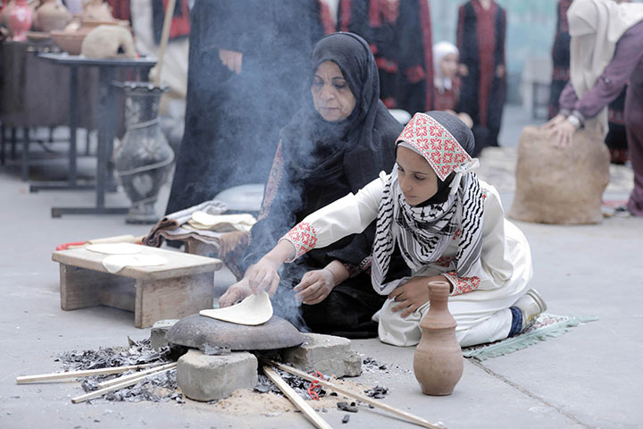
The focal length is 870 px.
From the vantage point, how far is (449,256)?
3420mm

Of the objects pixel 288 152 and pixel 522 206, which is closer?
pixel 288 152

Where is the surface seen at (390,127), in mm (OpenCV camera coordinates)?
(294, -370, 3682)

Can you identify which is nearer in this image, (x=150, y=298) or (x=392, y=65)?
(x=150, y=298)

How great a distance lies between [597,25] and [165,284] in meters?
4.12

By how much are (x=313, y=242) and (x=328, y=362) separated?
0.47 meters

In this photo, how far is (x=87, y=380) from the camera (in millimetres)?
2781

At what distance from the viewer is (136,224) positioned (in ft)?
19.4

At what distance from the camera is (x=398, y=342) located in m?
3.40

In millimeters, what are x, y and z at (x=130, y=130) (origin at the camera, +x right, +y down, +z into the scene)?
(-1270, -562, 5777)

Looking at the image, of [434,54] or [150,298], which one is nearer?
[150,298]

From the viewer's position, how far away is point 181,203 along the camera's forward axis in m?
5.04

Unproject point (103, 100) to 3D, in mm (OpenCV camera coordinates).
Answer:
(-1558, -812, 6188)

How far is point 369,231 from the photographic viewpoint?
141 inches

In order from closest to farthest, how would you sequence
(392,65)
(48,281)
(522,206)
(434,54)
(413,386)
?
(413,386) → (48,281) → (522,206) → (392,65) → (434,54)

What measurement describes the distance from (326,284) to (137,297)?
0.78 metres

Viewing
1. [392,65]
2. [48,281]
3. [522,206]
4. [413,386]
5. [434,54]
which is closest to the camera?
[413,386]

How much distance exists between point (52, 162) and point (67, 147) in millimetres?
1268

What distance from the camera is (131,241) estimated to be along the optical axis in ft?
13.8

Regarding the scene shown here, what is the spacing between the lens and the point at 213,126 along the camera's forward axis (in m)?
4.99

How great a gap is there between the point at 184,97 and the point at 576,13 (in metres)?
4.66

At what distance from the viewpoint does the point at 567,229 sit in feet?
20.6

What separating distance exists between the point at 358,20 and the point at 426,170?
5.71 metres
